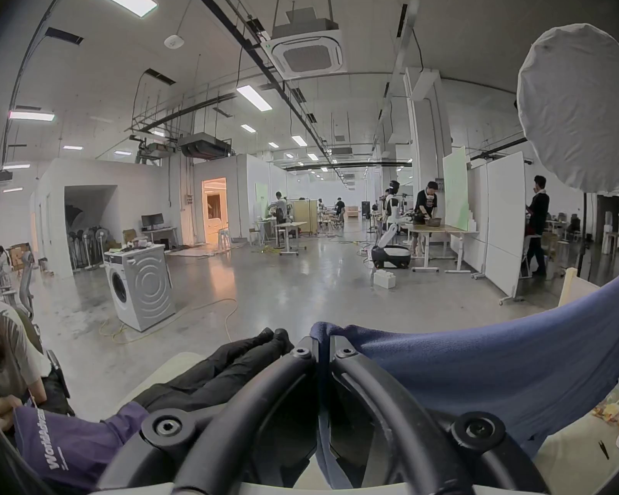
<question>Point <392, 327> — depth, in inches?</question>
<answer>Looks like 76.1 inches.</answer>
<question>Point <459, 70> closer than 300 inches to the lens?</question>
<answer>yep</answer>
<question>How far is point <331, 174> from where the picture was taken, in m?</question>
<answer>About 6.985 meters.</answer>
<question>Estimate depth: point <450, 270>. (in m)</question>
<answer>I'd estimate 3.251 meters.</answer>
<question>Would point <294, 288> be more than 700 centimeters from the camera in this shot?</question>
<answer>nope</answer>
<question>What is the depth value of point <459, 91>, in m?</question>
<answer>4.470 meters from the camera.</answer>
